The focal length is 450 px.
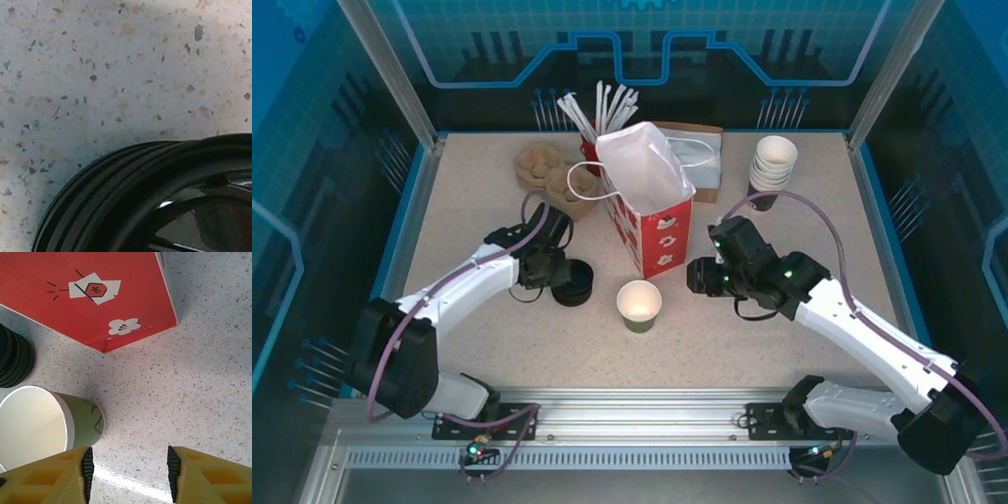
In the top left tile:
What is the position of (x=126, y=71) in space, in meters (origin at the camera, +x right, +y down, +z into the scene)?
(0.000, -0.019, 0.165)

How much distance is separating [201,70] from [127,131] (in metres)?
0.035

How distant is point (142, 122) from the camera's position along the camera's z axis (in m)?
0.166

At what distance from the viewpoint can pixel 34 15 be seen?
159 mm

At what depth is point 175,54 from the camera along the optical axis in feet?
0.551

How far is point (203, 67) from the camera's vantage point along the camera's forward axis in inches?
6.68

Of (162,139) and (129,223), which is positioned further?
(162,139)

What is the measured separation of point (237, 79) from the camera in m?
0.172

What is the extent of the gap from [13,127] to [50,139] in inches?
0.54

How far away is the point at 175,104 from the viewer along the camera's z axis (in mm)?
168

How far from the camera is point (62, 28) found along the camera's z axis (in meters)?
0.161

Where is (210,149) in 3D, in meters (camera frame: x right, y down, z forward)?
(0.018, 0.005, 0.102)

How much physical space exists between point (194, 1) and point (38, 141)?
75 mm

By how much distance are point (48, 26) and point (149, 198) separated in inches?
3.49

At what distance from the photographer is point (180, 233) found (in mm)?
108

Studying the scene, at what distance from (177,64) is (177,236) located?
78mm

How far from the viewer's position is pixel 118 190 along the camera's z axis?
0.094 metres

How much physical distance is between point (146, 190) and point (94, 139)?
2.79 inches

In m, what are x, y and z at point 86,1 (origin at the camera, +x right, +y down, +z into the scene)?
(-0.014, -0.044, 0.162)

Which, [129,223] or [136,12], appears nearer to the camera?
[129,223]
